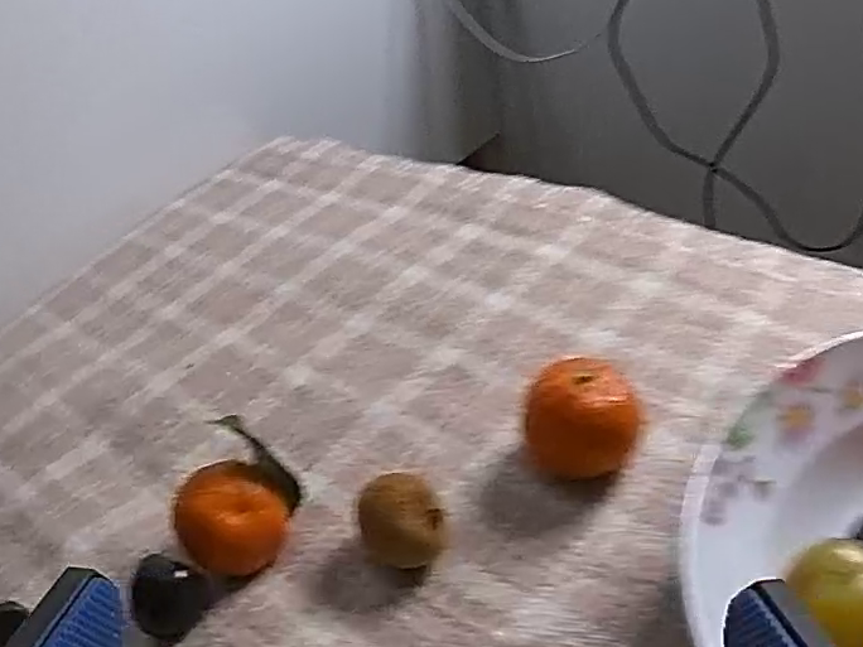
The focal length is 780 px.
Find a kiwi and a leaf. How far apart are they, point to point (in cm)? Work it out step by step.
Kiwi: at (399, 521), depth ≈ 22.4 cm
Leaf: at (276, 474), depth ≈ 24.4 cm
Gap in the image plane ≈ 4.1 cm
Depth gap = 24.4 − 22.4 = 2.0 cm
Straight-line distance = √(gap in the image plane² + depth gap²) = √(4.1² + 2.0²) = 4.6 cm
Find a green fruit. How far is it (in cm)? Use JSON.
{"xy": [843, 579], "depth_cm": 15.8}
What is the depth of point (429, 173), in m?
0.43
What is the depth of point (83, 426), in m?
0.32
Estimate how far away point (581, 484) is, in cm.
24.7
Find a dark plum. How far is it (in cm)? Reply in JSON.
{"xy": [169, 595], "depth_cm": 22.2}
